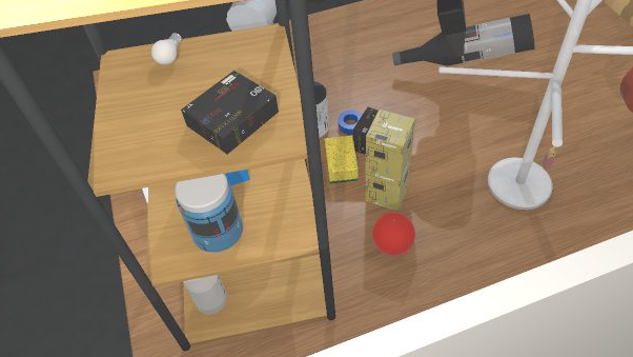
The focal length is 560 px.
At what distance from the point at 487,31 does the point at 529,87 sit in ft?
0.608

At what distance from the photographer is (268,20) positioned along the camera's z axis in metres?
1.241

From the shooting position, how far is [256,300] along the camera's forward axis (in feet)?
3.207

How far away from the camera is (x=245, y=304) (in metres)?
0.974

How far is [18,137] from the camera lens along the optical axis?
8.347ft

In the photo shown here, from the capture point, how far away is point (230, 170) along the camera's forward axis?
0.611 m

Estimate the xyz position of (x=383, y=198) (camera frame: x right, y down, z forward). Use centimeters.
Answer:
(12.7, 3.8, 106.3)

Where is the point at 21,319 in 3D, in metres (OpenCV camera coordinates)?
(-1.027, 0.490, 2.009)

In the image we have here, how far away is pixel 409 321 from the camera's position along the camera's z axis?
35.1cm

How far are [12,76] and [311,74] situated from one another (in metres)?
0.251

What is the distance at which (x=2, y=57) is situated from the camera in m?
0.446

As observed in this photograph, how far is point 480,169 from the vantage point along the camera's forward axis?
1123 mm

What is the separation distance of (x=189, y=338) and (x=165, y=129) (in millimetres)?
438

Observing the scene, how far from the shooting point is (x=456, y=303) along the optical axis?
356 mm

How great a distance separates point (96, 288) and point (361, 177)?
134.4cm

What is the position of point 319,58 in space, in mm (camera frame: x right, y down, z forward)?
(7, -293, 1357)

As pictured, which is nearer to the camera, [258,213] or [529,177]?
[258,213]

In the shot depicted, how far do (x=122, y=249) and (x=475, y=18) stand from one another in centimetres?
109.3

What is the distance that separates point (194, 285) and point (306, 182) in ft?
0.792
